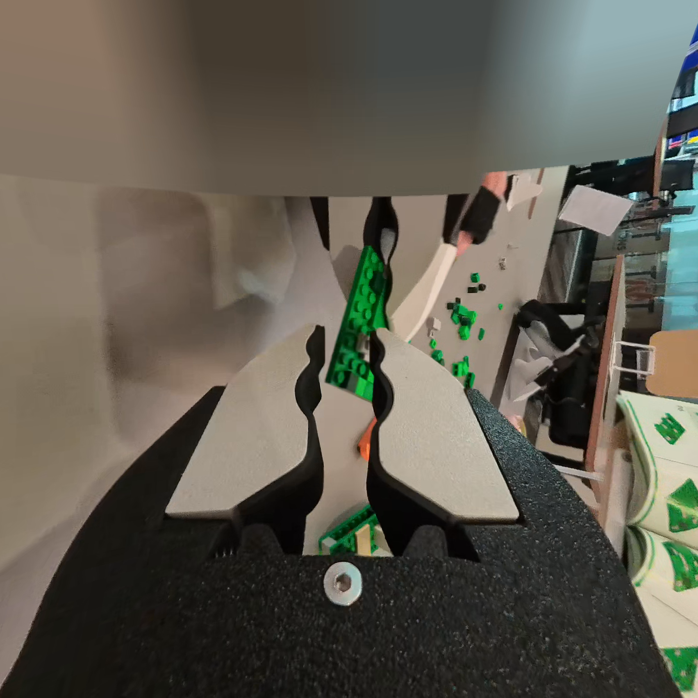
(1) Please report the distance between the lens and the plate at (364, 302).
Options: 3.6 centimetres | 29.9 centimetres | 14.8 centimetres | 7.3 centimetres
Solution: 14.8 centimetres
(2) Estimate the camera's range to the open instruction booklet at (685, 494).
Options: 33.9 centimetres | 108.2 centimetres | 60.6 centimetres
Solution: 33.9 centimetres
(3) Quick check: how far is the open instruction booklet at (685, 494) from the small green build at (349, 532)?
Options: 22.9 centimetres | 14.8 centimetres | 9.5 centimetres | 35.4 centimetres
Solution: 35.4 centimetres
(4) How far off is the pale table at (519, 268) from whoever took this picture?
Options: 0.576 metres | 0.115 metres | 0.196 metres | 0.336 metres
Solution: 0.576 metres
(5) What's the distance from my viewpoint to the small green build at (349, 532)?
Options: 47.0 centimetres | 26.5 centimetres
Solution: 26.5 centimetres
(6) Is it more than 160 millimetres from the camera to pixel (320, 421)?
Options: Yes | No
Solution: Yes
